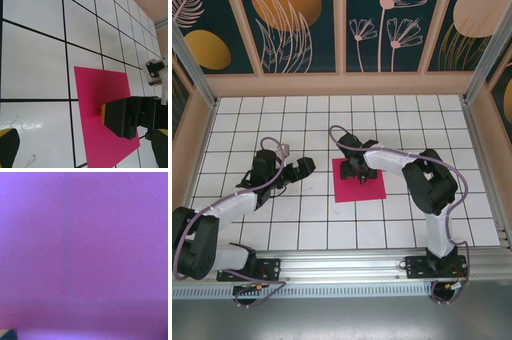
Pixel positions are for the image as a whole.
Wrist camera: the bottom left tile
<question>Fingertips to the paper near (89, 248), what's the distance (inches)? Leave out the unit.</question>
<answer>1.8</answer>
